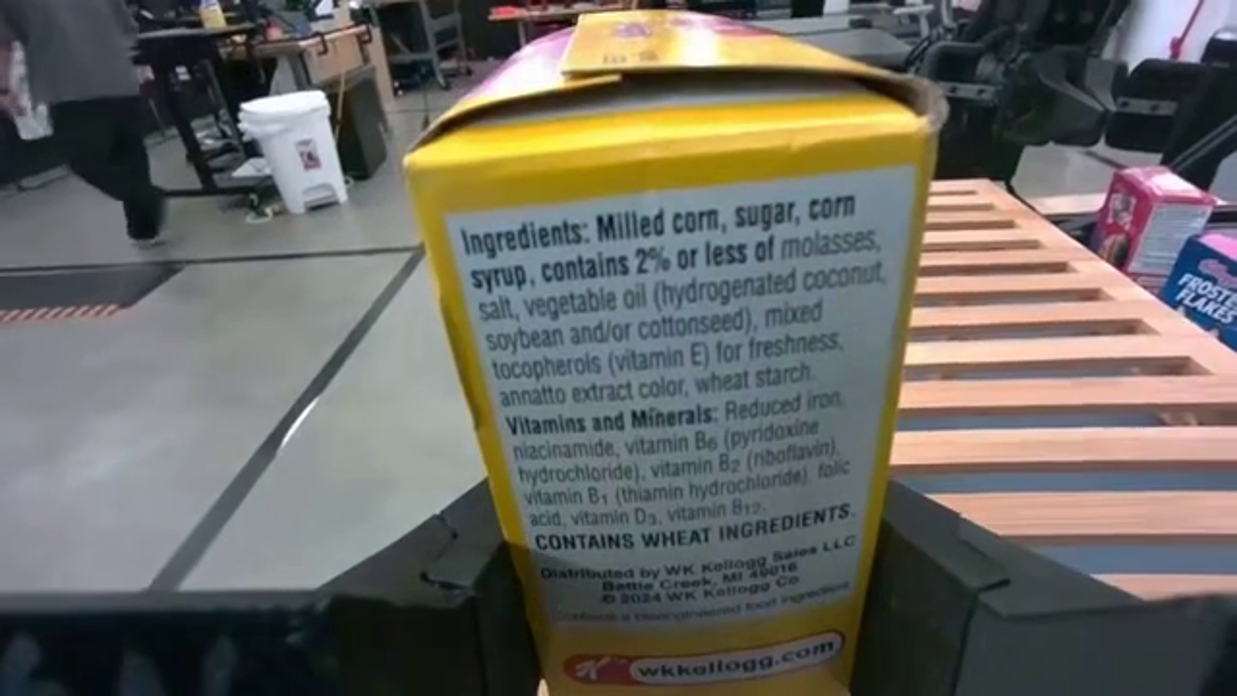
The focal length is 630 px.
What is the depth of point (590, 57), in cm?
6.3
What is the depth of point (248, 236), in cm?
332.3
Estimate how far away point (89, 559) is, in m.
1.528
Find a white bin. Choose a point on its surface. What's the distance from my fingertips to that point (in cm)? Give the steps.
Where the fingertips would meet: at (682, 463), depth ≈ 11.0 cm
White bin: at (296, 147), depth ≈ 336.7 cm
Forward = object depth - fingertip depth = 336.7 - 11.0 = 325.7 cm
Right of the fingertips ≈ -178.2 cm
Down from the fingertips ≈ -113.5 cm
Distance = √(forward² + right² + down²) = √(325.7² + (-178.2)² + (-113.5)²) = 388.2 cm
